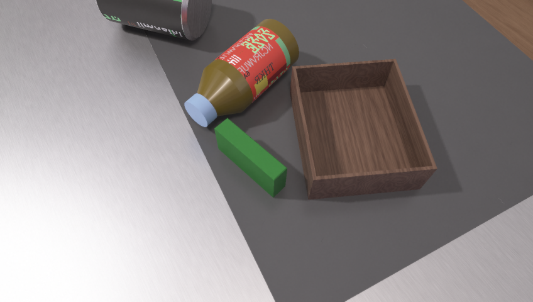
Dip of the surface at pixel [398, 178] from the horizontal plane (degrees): 90
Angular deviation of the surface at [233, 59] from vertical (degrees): 88
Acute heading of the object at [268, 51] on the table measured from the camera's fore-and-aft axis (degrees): 39
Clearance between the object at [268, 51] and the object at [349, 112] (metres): 0.01
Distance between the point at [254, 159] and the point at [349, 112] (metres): 0.13
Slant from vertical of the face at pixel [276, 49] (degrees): 50
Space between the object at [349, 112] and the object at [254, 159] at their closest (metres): 0.02
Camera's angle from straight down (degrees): 31
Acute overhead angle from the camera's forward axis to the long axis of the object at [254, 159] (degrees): 46
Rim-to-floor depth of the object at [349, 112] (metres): 0.04
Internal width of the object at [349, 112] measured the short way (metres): 0.10
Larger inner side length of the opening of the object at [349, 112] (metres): 0.12
